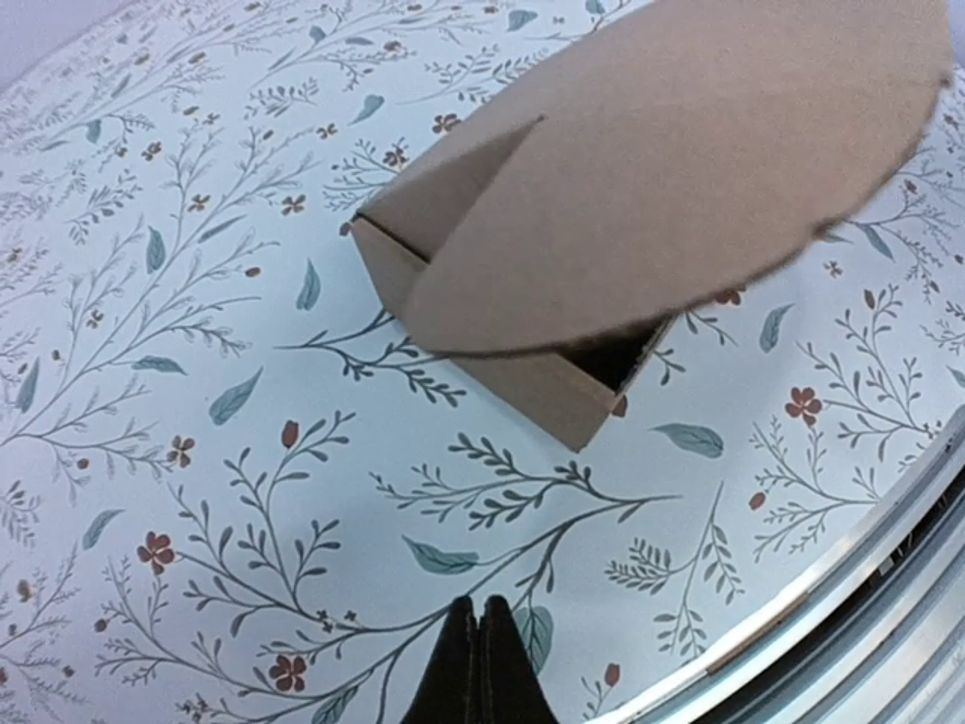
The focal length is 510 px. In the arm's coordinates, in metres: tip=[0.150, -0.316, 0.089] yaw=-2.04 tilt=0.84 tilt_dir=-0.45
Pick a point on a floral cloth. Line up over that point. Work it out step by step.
Floral cloth: at (257, 493)
Going straight down, the gripper lands at: (485, 595)
Error right in the image ≈ -0.092 m
Error up in the image ≈ 0.035 m
Image right, in the arm's axes = (cos(yaw), sin(yaw)) = (cos(-2.04), sin(-2.04)) = (-0.452, -0.892)
Image up, in the arm's axes = (-sin(yaw), cos(yaw)) = (0.892, -0.452)
Move = error right * image right + error up * image up = -0.092 * (-0.452, -0.892) + 0.035 * (0.892, -0.452) = (0.073, 0.066) m
Goal = tip + move = (0.150, -0.316) + (0.073, 0.066) = (0.223, -0.250) m
Length of the move = sqrt(0.073^2 + 0.066^2) = 0.098 m
Lined up before moving (within 0.02 m)? 0.098 >= 0.02, so no
